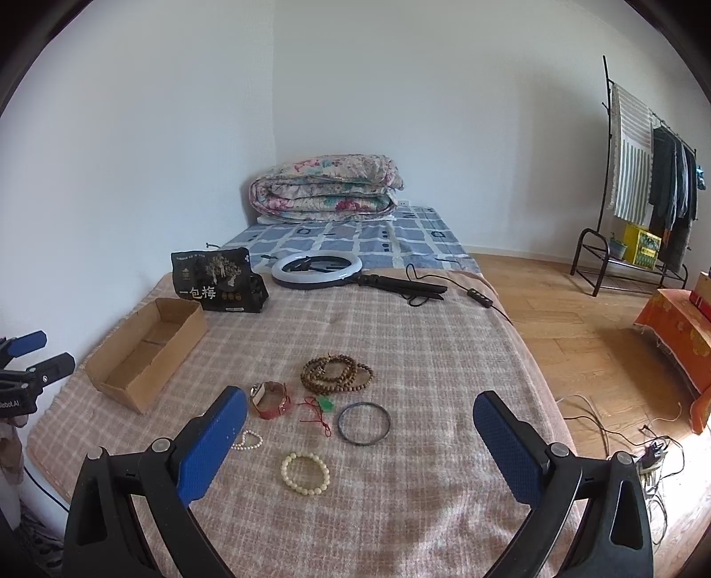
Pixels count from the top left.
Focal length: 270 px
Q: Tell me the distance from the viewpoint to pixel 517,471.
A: 6.6 centimetres
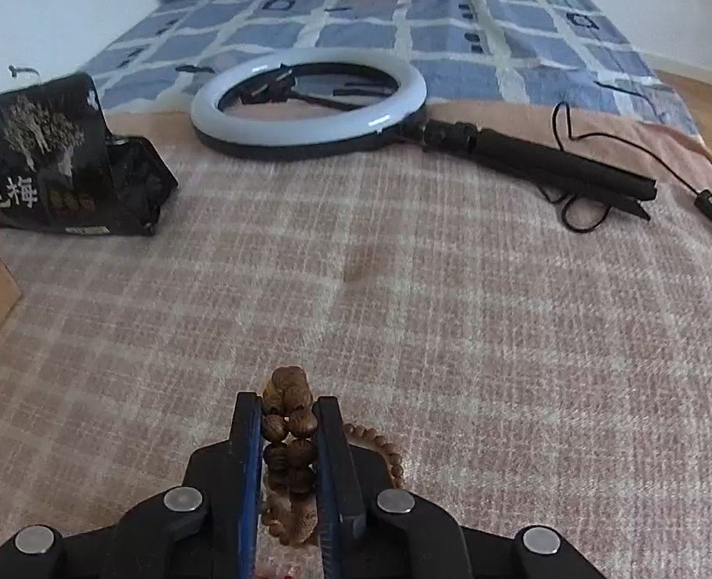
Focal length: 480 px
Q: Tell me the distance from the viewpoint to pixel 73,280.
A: 33.8 centimetres
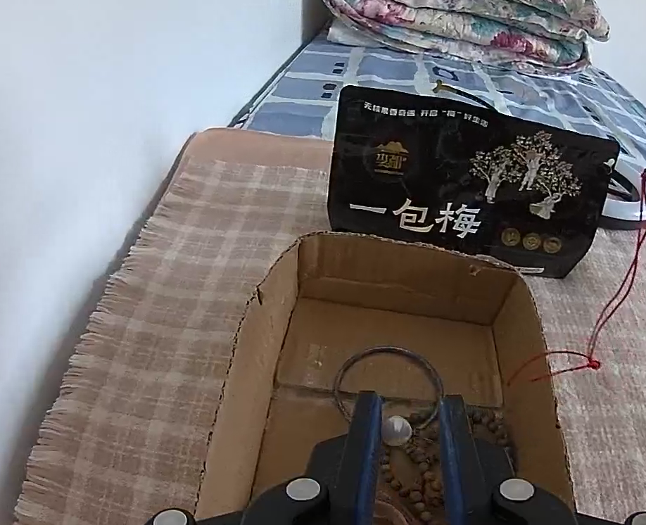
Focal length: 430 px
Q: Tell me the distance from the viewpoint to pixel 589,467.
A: 23.1 centimetres
